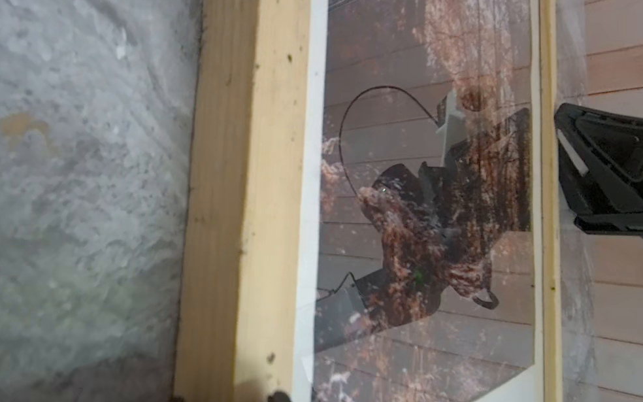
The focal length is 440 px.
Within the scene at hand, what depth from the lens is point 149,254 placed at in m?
0.096

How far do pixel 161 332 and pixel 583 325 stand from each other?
0.593 meters

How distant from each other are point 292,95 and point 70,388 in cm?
7.8

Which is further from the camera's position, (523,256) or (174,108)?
(523,256)

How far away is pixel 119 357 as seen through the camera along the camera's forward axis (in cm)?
9.0

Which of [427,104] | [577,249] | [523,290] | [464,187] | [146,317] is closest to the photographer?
[146,317]

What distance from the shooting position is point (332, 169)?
0.482 feet

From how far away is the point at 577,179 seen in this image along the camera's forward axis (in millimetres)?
392

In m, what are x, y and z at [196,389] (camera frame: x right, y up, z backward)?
(-0.029, -0.039, -0.097)

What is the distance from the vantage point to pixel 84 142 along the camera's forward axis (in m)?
0.083

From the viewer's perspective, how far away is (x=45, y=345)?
7.7 cm

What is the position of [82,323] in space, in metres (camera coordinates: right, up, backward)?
(-0.049, -0.024, -0.083)

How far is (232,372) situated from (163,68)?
66 mm

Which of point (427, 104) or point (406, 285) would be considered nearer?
point (406, 285)

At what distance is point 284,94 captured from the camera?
10.7 cm

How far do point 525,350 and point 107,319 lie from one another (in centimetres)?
30.6

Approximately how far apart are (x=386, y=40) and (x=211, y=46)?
0.092 meters

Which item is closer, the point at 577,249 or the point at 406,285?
the point at 406,285

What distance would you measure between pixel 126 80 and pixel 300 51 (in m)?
0.045

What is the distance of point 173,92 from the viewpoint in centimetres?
10.1

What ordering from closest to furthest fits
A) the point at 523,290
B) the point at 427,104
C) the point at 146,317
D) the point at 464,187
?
the point at 146,317 → the point at 427,104 → the point at 464,187 → the point at 523,290

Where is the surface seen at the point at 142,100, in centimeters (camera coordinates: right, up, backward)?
(-4.1, 2.1, -9.4)

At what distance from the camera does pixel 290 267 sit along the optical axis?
0.108m
